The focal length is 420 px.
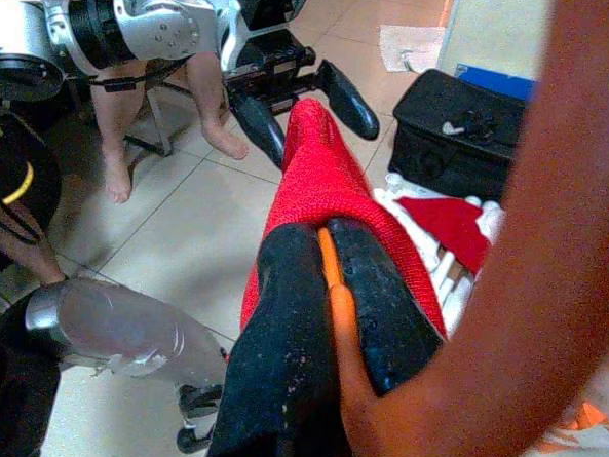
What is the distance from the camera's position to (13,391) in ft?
1.050

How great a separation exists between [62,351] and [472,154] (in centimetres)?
98.5

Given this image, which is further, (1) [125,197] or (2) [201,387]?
(1) [125,197]

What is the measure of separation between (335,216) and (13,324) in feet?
1.250

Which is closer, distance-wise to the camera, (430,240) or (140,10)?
(140,10)

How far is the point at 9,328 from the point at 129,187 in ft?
3.218

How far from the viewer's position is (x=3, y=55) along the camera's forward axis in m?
0.308

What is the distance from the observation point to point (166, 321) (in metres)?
0.481

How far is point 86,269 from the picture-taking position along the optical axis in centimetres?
107.4

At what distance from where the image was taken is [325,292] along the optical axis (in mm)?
66

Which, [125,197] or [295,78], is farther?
[125,197]

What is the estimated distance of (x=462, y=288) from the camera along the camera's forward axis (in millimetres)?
971

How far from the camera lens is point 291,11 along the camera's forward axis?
292mm

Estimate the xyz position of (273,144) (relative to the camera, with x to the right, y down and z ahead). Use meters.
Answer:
(-0.021, -0.057, 0.278)

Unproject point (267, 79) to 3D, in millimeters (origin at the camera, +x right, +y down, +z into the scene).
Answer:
(-28, -112, 307)

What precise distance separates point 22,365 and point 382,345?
0.379 meters

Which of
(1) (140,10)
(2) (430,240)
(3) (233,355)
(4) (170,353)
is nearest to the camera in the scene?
(3) (233,355)

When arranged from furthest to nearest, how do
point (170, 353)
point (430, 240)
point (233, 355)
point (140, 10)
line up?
1. point (430, 240)
2. point (170, 353)
3. point (140, 10)
4. point (233, 355)

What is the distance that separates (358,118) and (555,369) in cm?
27.8

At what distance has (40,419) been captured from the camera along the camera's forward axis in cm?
33.9

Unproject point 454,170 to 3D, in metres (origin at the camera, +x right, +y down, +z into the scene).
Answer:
(0.389, -0.151, 1.086)

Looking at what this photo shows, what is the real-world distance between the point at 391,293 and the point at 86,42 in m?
0.363

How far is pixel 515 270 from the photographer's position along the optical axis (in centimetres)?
5.2
